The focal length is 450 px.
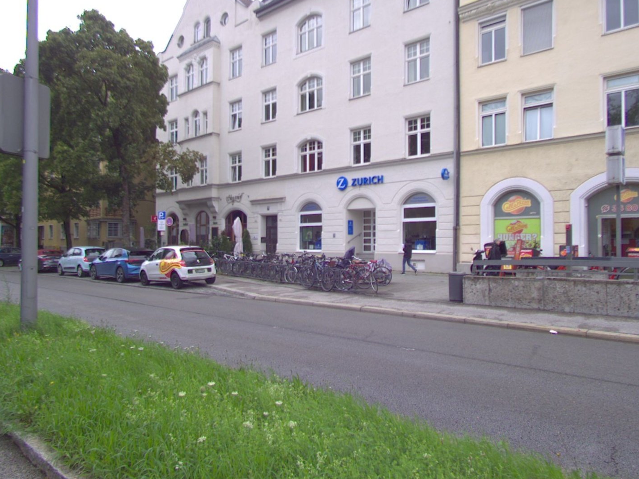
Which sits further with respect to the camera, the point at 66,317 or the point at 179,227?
the point at 179,227

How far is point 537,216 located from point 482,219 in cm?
212

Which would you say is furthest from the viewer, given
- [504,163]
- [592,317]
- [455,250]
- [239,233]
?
[239,233]

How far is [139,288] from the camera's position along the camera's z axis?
18008 millimetres

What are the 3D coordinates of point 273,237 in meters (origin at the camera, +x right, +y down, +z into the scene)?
(-3.04, -0.11, 29.45)

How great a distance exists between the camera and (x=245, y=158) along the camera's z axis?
96.2 feet

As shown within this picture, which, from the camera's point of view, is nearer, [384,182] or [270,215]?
[384,182]

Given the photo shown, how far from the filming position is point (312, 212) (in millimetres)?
25658

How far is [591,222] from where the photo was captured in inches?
663

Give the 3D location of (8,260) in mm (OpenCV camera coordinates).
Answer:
(-24441, 1588, 35019)

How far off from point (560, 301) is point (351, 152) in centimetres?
1582

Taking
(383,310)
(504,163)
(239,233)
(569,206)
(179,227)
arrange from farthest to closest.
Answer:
(179,227), (239,233), (504,163), (569,206), (383,310)

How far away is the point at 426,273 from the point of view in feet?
67.9

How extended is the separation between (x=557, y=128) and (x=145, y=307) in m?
15.9

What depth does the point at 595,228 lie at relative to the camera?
16.8 m

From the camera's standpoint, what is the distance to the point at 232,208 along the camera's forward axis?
3012cm

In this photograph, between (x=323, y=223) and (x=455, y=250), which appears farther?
(x=323, y=223)

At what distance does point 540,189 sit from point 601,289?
9439 millimetres

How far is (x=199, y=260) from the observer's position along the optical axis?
55.7 feet

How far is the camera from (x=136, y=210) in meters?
45.8

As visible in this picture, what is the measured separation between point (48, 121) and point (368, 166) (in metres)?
17.9

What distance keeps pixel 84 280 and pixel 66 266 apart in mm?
2670

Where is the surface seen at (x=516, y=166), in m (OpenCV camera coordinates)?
(7.98, -2.89, 18.23)
